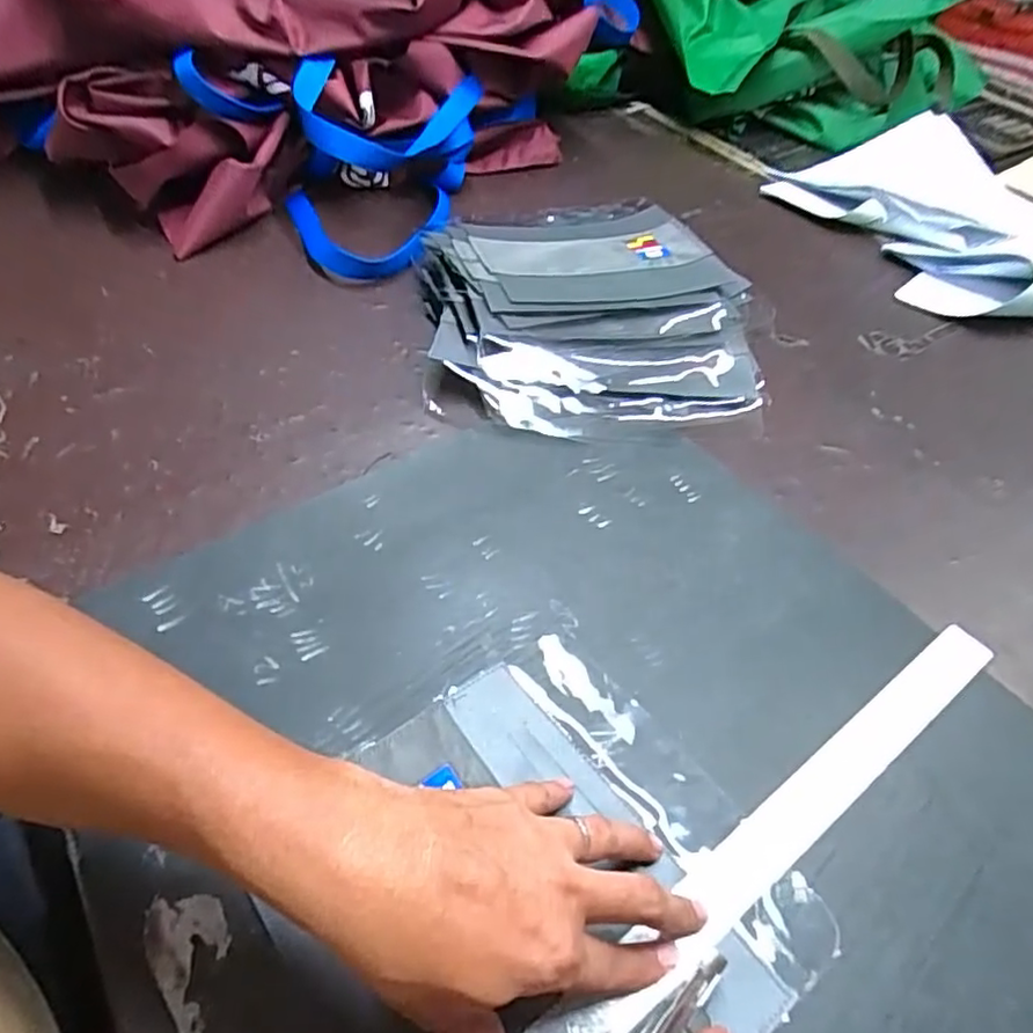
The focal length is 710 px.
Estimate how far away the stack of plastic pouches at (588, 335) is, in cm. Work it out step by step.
Edge pixels: (420, 289), (749, 289)
Real size: about 30.6 cm
Size in the image = 749 - 420 = 329 px
Depth = focal length * real size / size in the image = 710 * 30.6 / 329 = 66.0 cm
